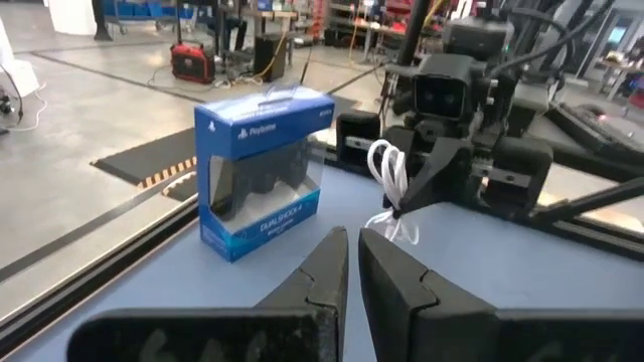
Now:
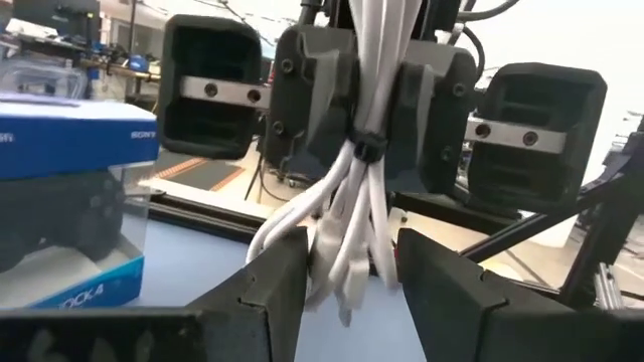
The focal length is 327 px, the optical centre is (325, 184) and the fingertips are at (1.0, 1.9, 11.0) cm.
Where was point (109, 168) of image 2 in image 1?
[306, 136]
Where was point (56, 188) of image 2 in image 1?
[283, 149]
